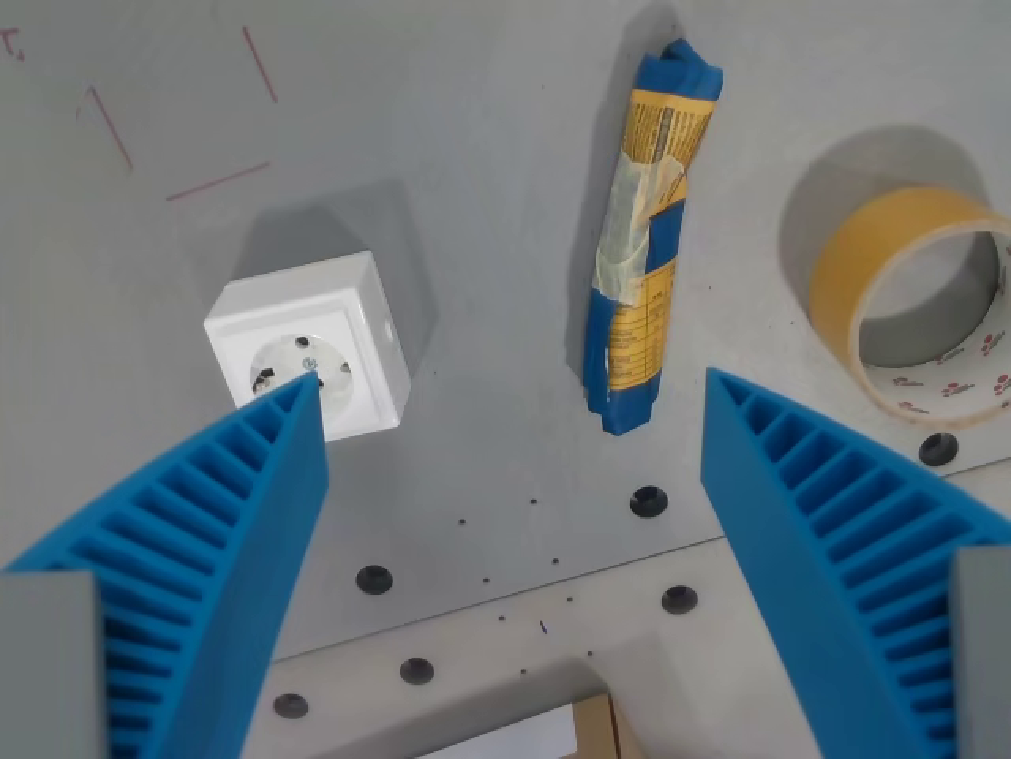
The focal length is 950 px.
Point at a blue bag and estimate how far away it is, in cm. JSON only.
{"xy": [645, 237], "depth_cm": 36.8}
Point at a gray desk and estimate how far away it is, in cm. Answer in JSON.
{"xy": [474, 190], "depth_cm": 39.2}
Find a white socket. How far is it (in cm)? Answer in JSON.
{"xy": [313, 348], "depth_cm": 38.1}
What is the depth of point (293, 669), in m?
0.499
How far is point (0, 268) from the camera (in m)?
0.399
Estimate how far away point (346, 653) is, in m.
0.495
